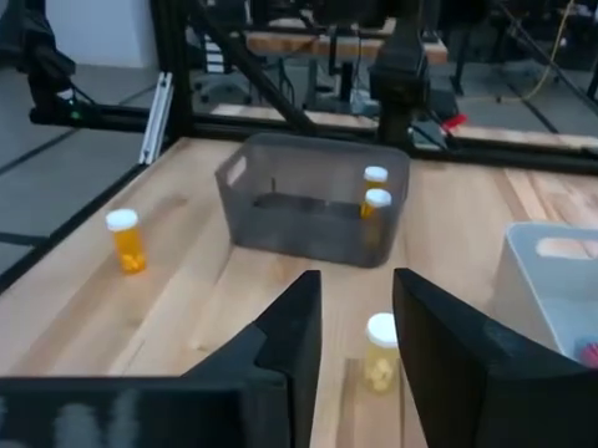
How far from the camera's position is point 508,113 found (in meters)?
3.25

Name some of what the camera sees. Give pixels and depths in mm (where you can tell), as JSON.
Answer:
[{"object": "white bin", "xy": [589, 293], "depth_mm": 360}, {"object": "dark bin", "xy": [318, 213]}]

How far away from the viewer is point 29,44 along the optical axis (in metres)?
0.67

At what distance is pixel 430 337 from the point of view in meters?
0.08

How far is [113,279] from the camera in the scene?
0.40 metres

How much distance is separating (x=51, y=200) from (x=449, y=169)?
7.284 ft

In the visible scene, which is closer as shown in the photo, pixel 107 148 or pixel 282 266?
pixel 282 266

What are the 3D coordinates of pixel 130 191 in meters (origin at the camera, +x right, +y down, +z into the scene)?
(-0.220, -0.043, 0.548)

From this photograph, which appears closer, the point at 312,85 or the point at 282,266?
the point at 282,266

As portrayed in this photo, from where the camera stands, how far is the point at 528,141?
68.3cm

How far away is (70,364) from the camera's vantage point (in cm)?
32.0

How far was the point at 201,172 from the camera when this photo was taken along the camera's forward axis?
1.956 ft

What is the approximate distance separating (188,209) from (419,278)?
0.44 meters

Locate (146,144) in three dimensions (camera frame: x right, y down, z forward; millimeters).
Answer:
(-228, -119, 625)

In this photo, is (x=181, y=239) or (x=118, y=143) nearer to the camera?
(x=181, y=239)

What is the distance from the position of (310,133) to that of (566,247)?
0.42 meters

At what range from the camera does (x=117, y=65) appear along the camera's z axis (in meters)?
4.19

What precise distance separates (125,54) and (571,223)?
448.7 cm
